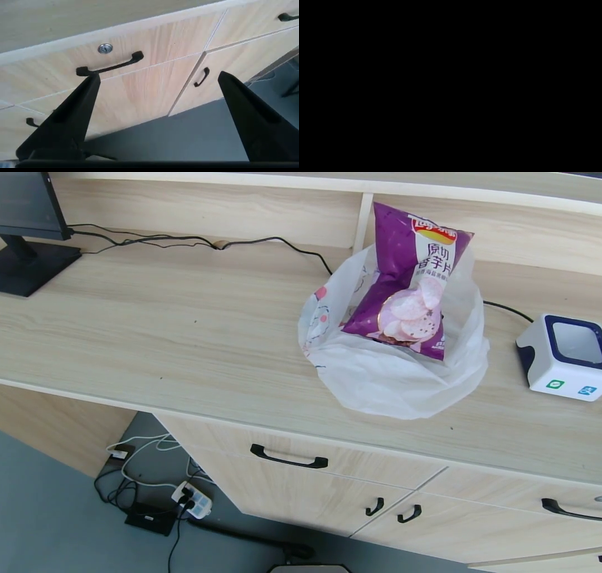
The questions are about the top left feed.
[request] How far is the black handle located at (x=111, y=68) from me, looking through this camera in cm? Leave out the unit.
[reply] 29.4
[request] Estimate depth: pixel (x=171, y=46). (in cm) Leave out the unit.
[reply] 31.8
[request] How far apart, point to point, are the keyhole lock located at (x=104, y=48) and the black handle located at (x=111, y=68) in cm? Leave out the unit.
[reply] 5.2
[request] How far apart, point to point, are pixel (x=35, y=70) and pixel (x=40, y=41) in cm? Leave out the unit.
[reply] 5.6
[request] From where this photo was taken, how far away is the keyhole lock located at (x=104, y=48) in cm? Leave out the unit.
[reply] 25.1
